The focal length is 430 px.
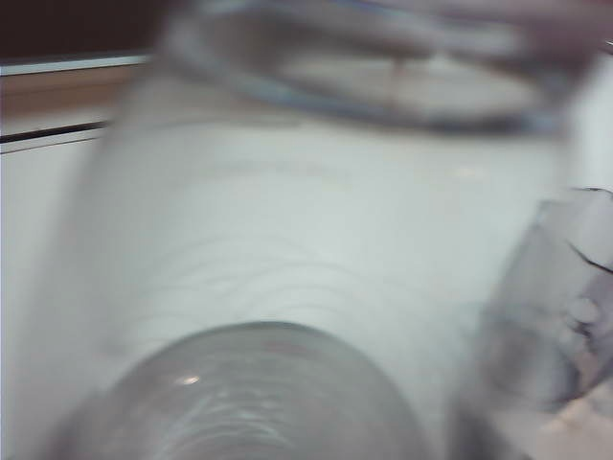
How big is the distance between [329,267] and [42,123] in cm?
29.5

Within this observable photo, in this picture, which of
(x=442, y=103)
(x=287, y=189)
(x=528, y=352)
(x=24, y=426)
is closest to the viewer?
(x=24, y=426)

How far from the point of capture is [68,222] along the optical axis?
0.30 meters

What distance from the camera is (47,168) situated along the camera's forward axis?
1.130ft

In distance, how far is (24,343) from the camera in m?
0.23

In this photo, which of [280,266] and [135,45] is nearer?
[280,266]

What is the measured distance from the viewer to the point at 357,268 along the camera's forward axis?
1.063ft

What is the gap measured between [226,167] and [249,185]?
33 mm

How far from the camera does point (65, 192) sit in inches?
12.78

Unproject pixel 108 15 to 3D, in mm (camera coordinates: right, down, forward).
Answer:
(-219, -230, 465)

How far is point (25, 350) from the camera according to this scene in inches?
8.80

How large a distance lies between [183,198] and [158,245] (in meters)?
0.06

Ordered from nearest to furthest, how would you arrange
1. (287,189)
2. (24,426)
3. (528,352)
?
1. (24,426)
2. (528,352)
3. (287,189)

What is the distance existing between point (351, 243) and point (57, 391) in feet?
0.70

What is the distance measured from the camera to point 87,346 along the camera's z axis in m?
0.24

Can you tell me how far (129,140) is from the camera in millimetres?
404

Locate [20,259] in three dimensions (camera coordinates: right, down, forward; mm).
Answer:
(-181, 17, 269)

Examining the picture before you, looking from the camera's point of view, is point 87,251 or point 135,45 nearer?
point 87,251

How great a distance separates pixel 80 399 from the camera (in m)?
0.21

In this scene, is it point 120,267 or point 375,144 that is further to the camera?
point 375,144

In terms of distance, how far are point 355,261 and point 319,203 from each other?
0.233 ft

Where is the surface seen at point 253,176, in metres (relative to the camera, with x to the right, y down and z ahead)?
(-0.055, -0.049, 0.391)

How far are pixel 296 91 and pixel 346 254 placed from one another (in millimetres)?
236
